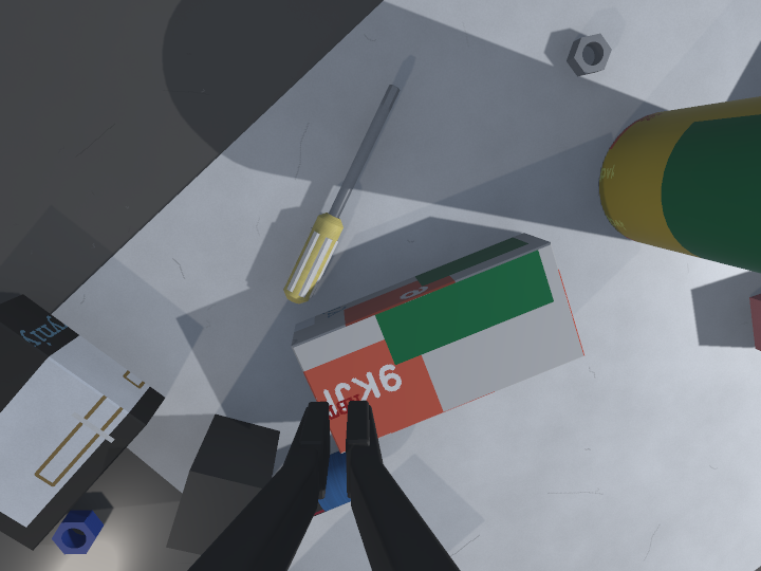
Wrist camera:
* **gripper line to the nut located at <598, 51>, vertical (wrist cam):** up 12.3 centimetres
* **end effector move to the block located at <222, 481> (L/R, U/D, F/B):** left 5.5 centimetres; down 6.5 centimetres; forward 8.0 centimetres
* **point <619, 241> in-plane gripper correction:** right 14.2 centimetres; up 3.2 centimetres
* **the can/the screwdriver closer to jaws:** the screwdriver
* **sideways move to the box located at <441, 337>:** right 4.2 centimetres
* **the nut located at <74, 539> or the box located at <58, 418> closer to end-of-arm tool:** the box
